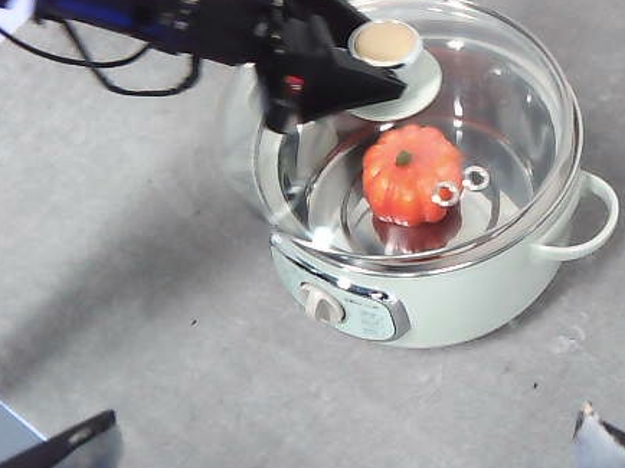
Query: Does a rightward nudge carry the shiny pot bowl seen at x=429, y=284 toward the centre or away from the centre of the image? Answer in JSON.
Result: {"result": "away from the centre"}
Query: Is the lid more or less of a hazard to an arm working on the right side of the view than to one on the left? Answer in JSON.
Result: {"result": "more"}
Query: Scanning sideways across the image, starting from which edge, right or left, would the shiny pot bowl seen at x=429, y=284 turn up later? Answer in JSON.
Result: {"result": "left"}
Query: If you were moving the lid instead, would you move it left or right, as the camera sees it, to put it dead centre? Answer in JSON.
Result: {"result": "left"}
